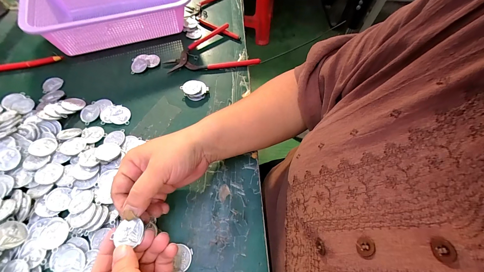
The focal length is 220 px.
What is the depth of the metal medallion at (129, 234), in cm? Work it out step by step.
Opposite edges: (110, 238), (143, 238)
Actual span parallel to the image plane ≈ 3.0 cm
Span in pixels = 143 - 110 = 33 px
Distance from the camera = focal length * actual span / span in pixels = 220 * 3.0 / 33 = 20.0 cm
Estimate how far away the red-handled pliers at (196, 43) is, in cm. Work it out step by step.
Opposite edges: (167, 72), (261, 60)
Actual span parallel to the image plane ≈ 17.7 cm
Span in pixels = sqrt((261 - 167)^2 + (72 - 60)^2) = 95 px
Distance from the camera = focal length * actual span / span in pixels = 220 * 17.7 / 95 = 41.0 cm
